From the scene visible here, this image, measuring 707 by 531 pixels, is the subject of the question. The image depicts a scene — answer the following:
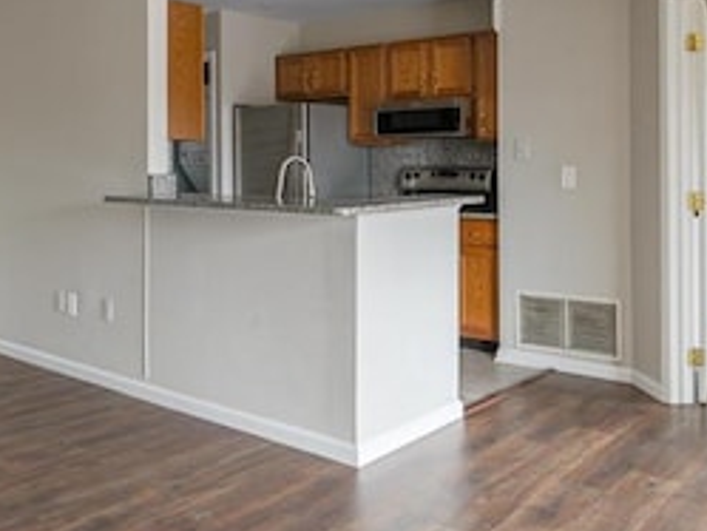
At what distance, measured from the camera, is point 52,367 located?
495 centimetres

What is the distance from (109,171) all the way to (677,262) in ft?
10.2

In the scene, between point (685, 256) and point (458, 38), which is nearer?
point (685, 256)

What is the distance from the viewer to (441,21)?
235 inches

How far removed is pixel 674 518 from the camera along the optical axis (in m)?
3.02

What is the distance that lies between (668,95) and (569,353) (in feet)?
5.46

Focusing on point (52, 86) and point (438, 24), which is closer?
point (52, 86)

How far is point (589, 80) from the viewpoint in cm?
459

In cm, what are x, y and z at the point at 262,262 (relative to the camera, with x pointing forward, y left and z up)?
(374, 43, 3)

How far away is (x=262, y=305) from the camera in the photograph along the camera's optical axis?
3774 mm

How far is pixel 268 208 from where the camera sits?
3.58 meters

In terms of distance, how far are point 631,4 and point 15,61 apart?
383 cm

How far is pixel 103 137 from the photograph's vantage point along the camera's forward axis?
4418 millimetres

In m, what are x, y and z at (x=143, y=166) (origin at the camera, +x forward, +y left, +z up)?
(4.19, 1.14, 0.55)

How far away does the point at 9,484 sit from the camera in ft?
10.8

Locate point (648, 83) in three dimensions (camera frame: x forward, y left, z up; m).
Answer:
(4.22, -1.58, 1.00)

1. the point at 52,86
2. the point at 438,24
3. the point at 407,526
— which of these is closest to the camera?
the point at 407,526

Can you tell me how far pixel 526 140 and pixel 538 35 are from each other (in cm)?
65

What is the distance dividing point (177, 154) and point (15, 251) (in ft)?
4.48

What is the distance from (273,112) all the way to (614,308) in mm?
2941

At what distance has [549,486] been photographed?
328 centimetres

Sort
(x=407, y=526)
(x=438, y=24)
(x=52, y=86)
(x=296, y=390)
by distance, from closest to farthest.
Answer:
1. (x=407, y=526)
2. (x=296, y=390)
3. (x=52, y=86)
4. (x=438, y=24)
